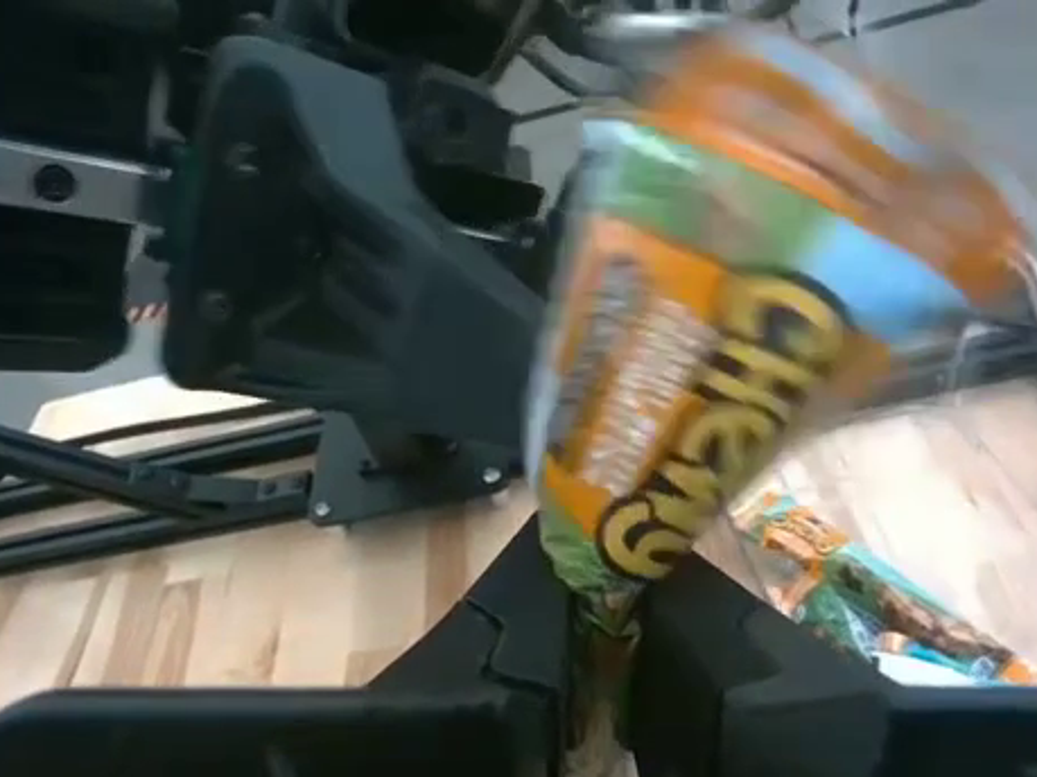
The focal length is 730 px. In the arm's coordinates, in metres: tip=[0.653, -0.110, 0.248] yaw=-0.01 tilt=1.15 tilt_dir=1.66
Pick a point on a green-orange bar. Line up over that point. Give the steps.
Green-orange bar: pixel (737, 396)
Where the gripper would land: (582, 532)
Gap right in the image ≈ 0.020 m
Gap up in the image ≈ -0.011 m (measured in the arm's xy plane; from this camera angle, the point appears above the landing spot)
Image right, in the arm's axes = (cos(yaw), sin(yaw)) = (cos(-0.01), sin(-0.01)) = (1.000, -0.010)
Image up, in the arm's axes = (-sin(yaw), cos(yaw)) = (0.010, 1.000)
Move = gap right × image right + gap up × image up = 0.020 × (1.000, -0.010) + (-0.011) × (0.010, 1.000) = (0.020, -0.011) m
Target = tip + move = (0.653, -0.110) + (0.020, -0.011) = (0.673, -0.121) m
Distance to move = √(0.020² + (-0.011)²) = 0.023 m
Lined up already (within 0.02 m)? 0.023 ≥ 0.02, so no
